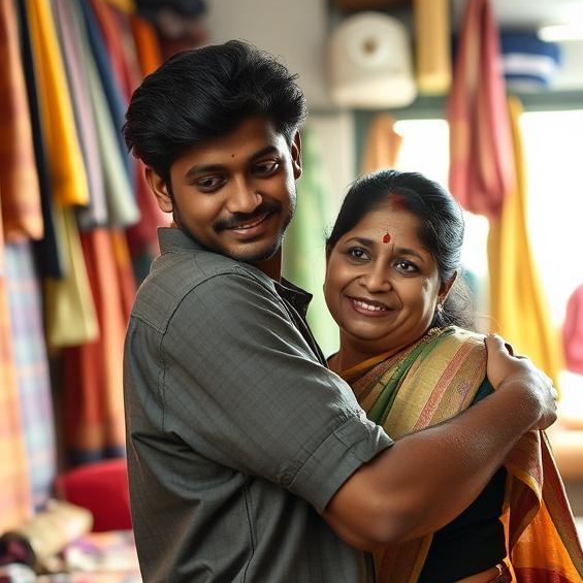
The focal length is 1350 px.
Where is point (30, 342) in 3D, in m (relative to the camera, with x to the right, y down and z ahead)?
(-0.67, 0.13, 3.48)

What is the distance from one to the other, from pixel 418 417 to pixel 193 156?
468mm

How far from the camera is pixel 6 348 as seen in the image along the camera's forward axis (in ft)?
10.5

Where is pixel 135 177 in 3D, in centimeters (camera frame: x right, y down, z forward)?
(-49, -36, 432)

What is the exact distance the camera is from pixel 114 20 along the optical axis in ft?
13.6

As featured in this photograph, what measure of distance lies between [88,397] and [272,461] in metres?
2.53

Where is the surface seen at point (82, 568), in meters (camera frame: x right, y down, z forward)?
(-0.51, 0.68, 3.28)

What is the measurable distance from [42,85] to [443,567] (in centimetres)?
205

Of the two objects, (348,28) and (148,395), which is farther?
(348,28)

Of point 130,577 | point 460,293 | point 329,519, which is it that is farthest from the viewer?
point 130,577

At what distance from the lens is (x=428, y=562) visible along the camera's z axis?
5.80ft

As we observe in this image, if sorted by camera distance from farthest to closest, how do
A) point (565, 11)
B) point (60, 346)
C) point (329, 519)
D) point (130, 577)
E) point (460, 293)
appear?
point (565, 11), point (60, 346), point (130, 577), point (460, 293), point (329, 519)

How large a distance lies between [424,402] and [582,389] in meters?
3.12

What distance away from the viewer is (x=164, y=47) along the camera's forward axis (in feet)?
15.6

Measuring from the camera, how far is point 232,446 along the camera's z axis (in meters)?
1.48

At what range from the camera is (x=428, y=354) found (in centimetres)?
184

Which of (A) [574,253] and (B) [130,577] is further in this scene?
(A) [574,253]

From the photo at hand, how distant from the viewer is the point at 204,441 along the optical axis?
150 cm

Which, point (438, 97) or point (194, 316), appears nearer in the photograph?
point (194, 316)

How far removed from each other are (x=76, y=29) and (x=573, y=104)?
193cm

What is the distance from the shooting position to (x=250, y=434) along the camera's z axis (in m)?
1.46

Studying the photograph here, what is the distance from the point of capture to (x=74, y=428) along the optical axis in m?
3.93

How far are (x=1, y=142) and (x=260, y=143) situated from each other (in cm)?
166
